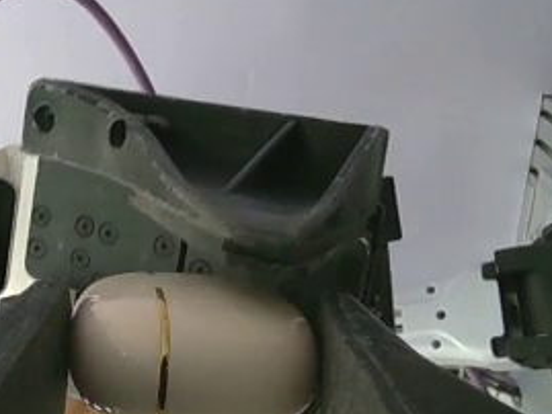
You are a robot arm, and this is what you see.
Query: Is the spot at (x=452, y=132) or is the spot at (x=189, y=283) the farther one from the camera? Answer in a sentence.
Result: The spot at (x=452, y=132) is the more distant one.
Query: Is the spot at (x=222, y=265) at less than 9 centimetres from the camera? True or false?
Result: False.
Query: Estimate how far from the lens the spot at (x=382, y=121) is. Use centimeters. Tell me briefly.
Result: Around 77.4 centimetres.
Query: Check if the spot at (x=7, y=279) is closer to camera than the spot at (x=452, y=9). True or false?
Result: True.
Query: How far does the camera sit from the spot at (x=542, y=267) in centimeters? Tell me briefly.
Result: About 48.2 centimetres from the camera.
